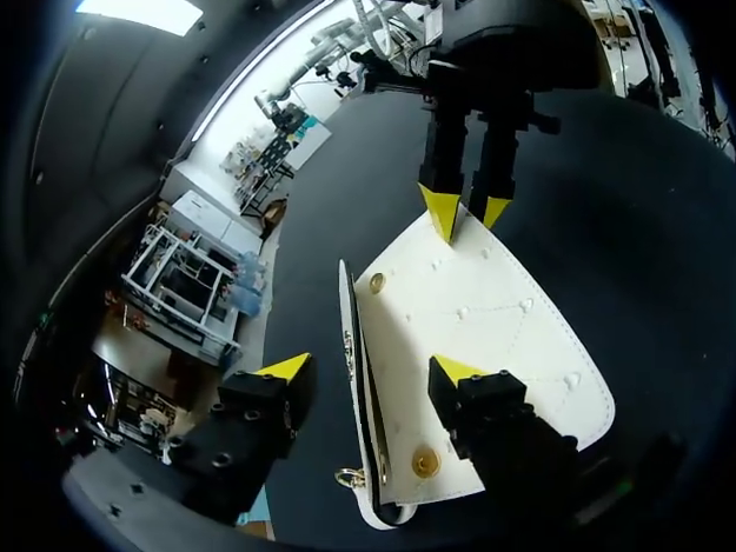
- please estimate depth for the spot at pixel column 256, row 324
Give it in metres. A rough figure will do.
- Approx. 2.9 metres.
- Say the depth of the spot at pixel column 259, row 297. Give it in metres. A rough figure will do.
- Approx. 3.2 metres.
- The spot at pixel column 256, row 324 from the spot at pixel column 476, row 219, distance, in metres? A rough figure will do.
- Approx. 3.2 metres.
- What's the additional depth of the spot at pixel column 163, row 232 compared with the spot at pixel column 476, row 219, in metres? A rough figure will do.
- Approx. 2.9 metres.
- Please report the distance between the lens and the spot at pixel column 312, row 450. Give it in metres. A rough figure will do.
- Approx. 0.2 metres.
- I need to know: is the spot at pixel column 518, row 312 nearer the camera than the spot at pixel column 194, row 360 is?
- Yes.
- The spot at pixel column 163, row 232 to the spot at pixel column 518, row 312, how far, in metres? A rough figure will do.
- Approx. 4.6 metres.
